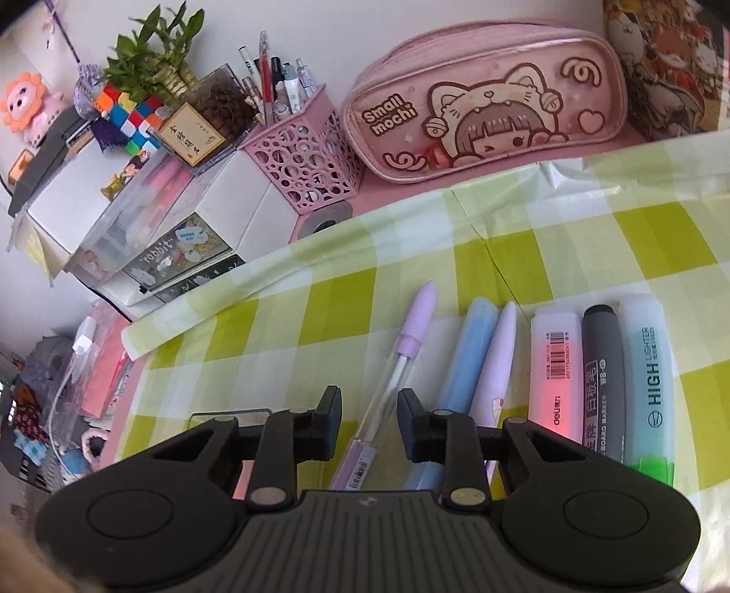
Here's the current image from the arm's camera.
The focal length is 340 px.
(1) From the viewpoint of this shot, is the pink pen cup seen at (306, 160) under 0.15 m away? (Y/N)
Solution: N
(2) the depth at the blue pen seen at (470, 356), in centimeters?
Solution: ~15.2 cm
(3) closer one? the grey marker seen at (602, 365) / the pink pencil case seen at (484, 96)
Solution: the grey marker
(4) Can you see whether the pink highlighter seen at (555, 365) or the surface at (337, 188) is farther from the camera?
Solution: the surface at (337, 188)
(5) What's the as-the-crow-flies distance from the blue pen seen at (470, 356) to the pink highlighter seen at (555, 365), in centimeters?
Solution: ~4.0 cm
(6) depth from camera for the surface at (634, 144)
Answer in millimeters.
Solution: ~175 mm
